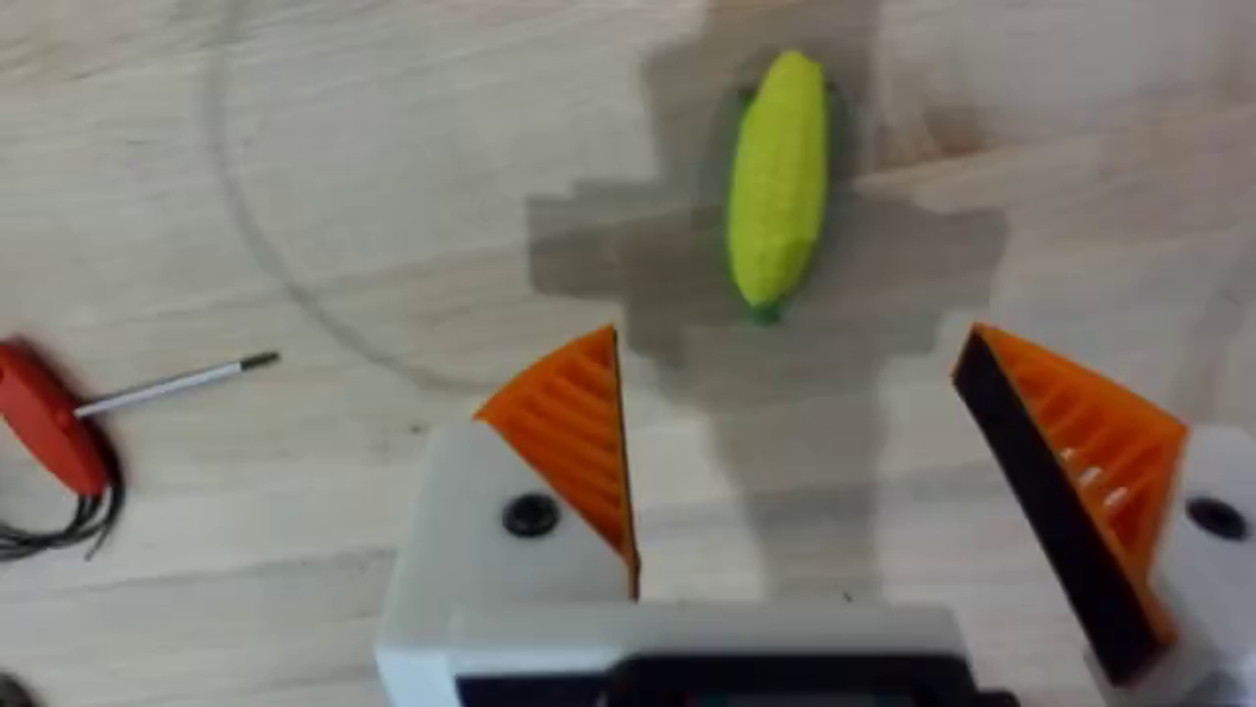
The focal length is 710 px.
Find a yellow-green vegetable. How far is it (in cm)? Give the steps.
Pixel: (778, 189)
Edges: (760, 319), (798, 53)
Size in the image = sqrt((798 - 760)^2 + (319 - 53)^2) = 269 px
True size ≈ 9.1 cm
Distance = focal length * true size / size in the image = 710 * 9.1 / 269 = 24.0 cm
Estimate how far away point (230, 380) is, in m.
0.321
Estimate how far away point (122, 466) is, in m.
0.339
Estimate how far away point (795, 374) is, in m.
0.302
